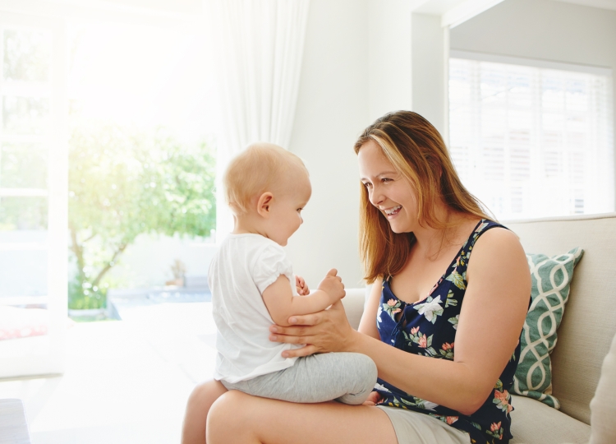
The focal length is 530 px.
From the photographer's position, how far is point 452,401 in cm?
117

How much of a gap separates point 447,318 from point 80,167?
8.30 metres

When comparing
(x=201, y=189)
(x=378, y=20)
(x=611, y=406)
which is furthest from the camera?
(x=201, y=189)

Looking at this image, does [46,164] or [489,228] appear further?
[46,164]

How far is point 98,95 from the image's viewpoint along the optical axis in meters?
8.27

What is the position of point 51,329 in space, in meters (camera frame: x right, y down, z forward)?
(-1.66, 0.69, 3.42)

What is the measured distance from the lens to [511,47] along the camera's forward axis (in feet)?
14.7

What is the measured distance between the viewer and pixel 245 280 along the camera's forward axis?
3.99 feet

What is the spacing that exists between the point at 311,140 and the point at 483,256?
2711 mm

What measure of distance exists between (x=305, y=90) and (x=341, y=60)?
1.22 feet

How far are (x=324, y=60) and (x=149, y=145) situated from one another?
5.67 metres

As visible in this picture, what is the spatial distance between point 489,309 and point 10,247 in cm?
318

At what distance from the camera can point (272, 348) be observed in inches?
47.0

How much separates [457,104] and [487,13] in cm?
83

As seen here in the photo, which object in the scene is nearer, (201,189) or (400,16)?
(400,16)

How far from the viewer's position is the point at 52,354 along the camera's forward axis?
11.4 feet

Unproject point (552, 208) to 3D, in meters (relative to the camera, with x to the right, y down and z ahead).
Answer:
(2.14, -0.12, 4.64)

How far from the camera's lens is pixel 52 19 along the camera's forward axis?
3.39m

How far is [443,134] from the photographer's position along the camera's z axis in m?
3.46

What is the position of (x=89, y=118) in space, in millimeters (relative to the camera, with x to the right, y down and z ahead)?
(-3447, -1629, 8375)

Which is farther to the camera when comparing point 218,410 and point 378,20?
point 378,20

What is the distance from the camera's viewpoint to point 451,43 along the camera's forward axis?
13.8 ft

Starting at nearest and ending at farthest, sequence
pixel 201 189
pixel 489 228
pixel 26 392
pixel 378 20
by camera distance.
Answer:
pixel 489 228
pixel 26 392
pixel 378 20
pixel 201 189
